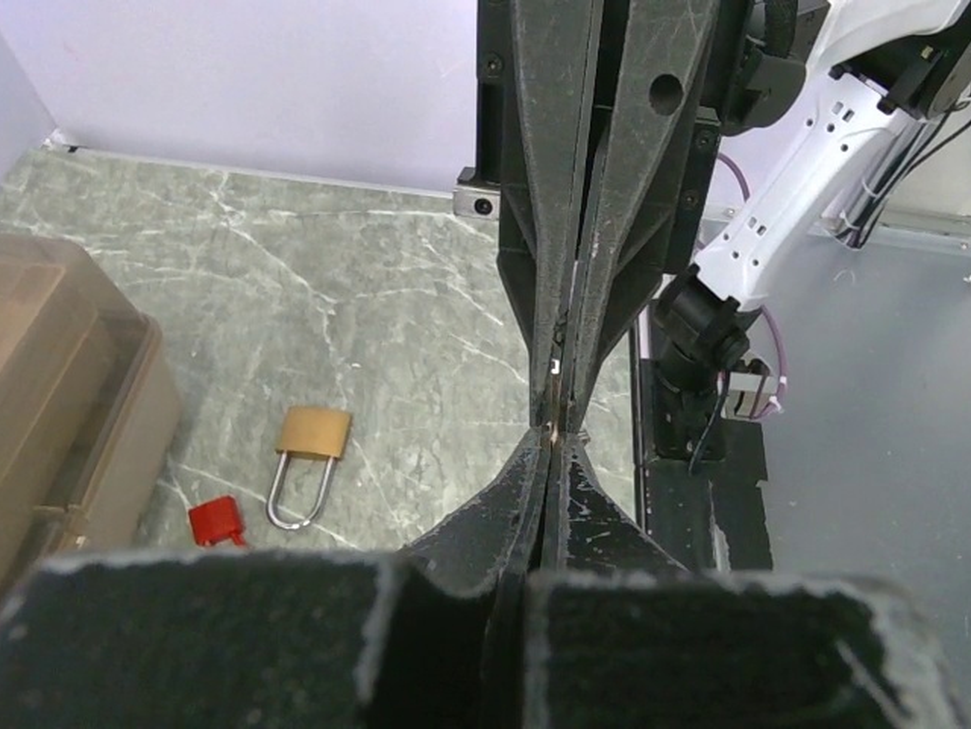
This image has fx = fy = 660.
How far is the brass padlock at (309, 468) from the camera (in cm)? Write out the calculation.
Actual size ≈ 4.8 cm
Edges: (280, 460), (331, 475)
Apparent size = √((331 − 280)² + (475 − 460)²) = 53 px
Depth = focal length × actual size ÷ apparent size = 660 × 4.8 ÷ 53 = 59.8 cm
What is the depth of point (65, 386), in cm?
44.1
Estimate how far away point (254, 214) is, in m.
0.748
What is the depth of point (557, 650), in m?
0.032
